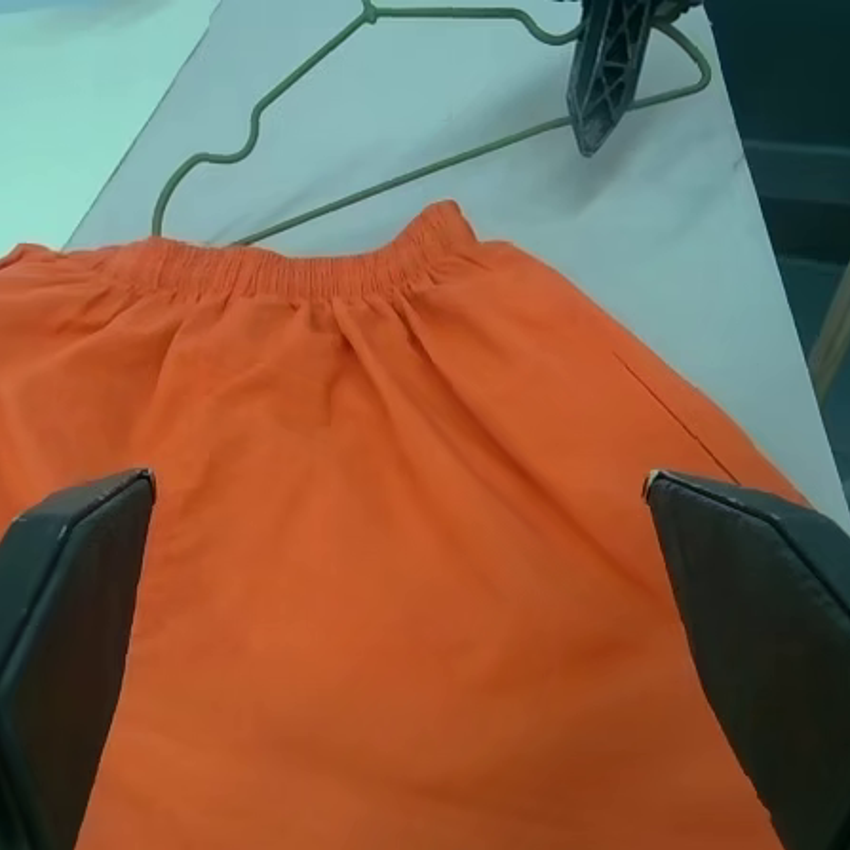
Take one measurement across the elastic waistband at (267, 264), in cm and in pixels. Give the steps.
Actual size: about 17.2 cm
Edges: (130, 282), (475, 239)
Size in the image = sqrt((475 - 130)^2 + (282 - 239)^2) = 348 px
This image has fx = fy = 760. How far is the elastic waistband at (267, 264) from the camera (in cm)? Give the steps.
Distance from the camera = focal length * actual size / size in the image = 760 * 17.2 / 348 = 37.6 cm
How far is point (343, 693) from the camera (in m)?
0.246
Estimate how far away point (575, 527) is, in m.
0.263
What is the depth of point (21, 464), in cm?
32.1
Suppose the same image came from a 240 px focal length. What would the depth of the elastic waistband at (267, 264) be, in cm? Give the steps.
Distance from the camera = focal length * actual size / size in the image = 240 * 17.2 / 348 = 11.9 cm
